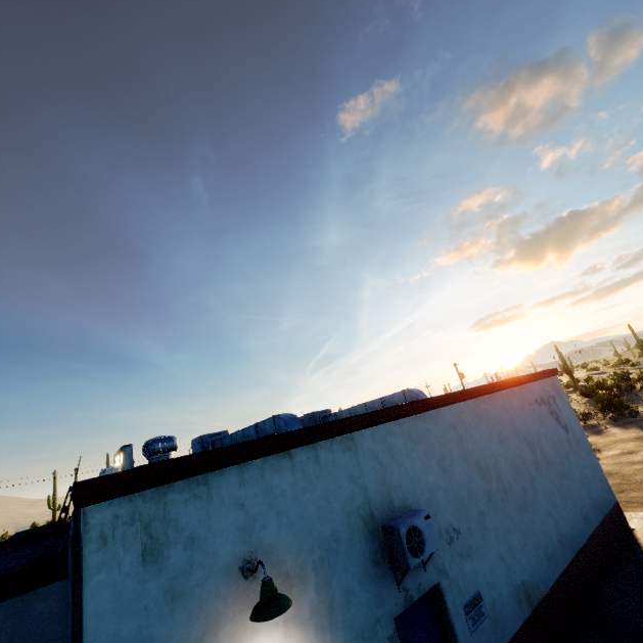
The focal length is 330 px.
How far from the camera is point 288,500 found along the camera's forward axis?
4594mm

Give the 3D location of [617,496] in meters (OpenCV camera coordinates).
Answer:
(11.34, 6.76, 12.58)

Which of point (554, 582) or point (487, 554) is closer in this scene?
point (487, 554)

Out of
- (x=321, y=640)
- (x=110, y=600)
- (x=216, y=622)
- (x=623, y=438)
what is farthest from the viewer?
(x=623, y=438)

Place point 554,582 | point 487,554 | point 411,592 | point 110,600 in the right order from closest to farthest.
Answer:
point 110,600
point 411,592
point 487,554
point 554,582

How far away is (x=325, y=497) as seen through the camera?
492 cm

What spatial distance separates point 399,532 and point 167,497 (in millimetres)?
3353

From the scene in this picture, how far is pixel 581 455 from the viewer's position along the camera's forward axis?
1013cm

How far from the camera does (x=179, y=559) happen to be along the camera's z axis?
3.65 m

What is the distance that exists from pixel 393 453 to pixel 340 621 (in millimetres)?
2498

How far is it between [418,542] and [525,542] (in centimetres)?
369

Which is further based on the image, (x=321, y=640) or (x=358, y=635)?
(x=358, y=635)

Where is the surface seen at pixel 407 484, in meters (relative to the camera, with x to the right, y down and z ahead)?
(1.54, 2.95, 5.89)

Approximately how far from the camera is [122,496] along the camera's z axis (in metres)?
3.55

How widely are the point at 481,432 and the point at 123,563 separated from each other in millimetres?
7304

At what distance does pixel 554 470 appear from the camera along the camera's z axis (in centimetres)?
889

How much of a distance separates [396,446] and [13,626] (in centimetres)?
564

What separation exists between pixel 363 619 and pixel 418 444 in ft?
9.50

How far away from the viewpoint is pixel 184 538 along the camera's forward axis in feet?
12.3

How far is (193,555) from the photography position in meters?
3.74

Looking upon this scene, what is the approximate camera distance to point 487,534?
6499 millimetres

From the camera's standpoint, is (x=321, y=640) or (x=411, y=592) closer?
(x=321, y=640)

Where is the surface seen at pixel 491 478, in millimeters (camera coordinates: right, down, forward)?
(3752, 3524, 7260)
